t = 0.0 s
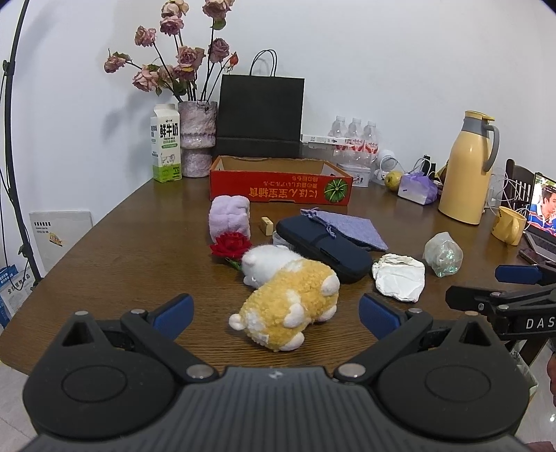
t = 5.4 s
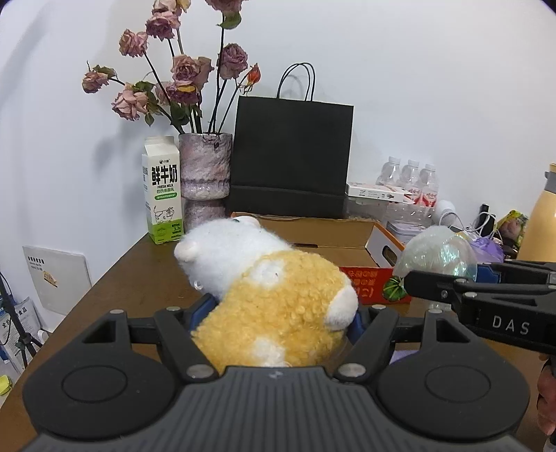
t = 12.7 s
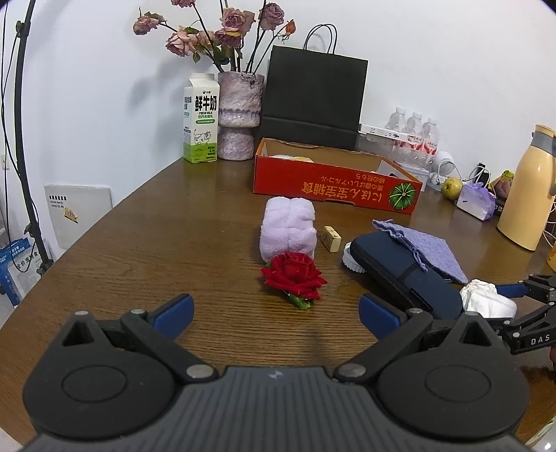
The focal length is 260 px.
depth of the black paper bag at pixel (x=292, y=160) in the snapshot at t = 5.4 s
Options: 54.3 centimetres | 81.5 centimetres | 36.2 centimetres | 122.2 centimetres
54.3 centimetres
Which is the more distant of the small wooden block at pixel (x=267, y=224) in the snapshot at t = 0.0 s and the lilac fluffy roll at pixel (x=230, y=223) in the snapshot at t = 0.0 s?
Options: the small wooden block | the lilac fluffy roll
the small wooden block
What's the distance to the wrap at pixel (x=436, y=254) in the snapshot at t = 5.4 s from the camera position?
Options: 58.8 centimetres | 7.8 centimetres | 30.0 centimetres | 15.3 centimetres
15.3 centimetres
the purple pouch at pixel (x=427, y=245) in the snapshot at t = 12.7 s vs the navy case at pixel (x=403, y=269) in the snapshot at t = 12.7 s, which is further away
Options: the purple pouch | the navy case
the purple pouch
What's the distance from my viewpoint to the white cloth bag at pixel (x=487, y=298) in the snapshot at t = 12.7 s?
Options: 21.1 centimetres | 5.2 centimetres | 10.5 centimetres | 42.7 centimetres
21.1 centimetres
